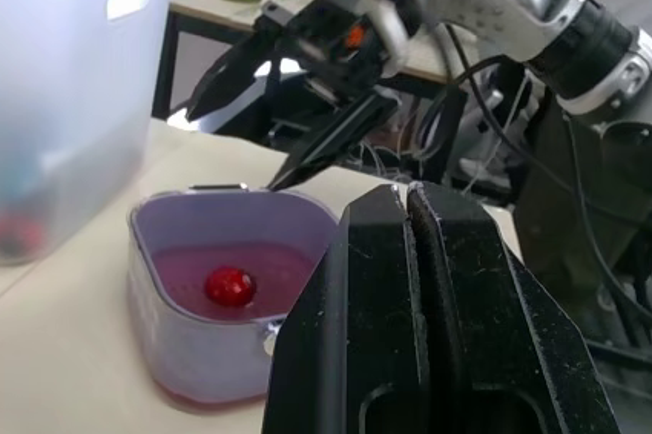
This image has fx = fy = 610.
The width of the cherry is 3.2 centimeters.
Of the two, the cherry and the purple plastic colander, the farther is the cherry.
